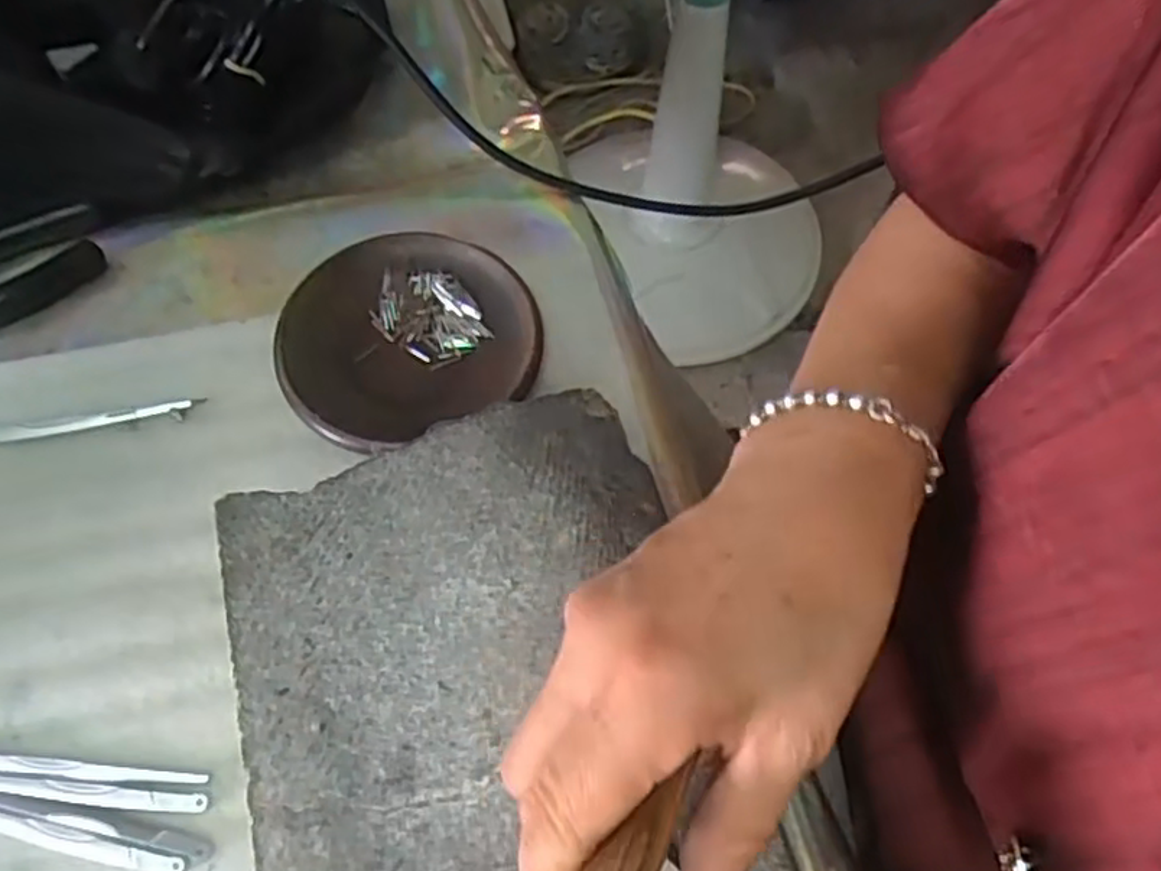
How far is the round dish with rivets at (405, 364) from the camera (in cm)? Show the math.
Endpoints: (273, 342), (544, 342)
Actual span ≈ 12.1 cm
Span in the image = 544 - 273 = 271 px
Focal length ≈ 880 px
Depth = focal length × actual span / span in the image = 880 × 12.1 / 271 = 39.3 cm
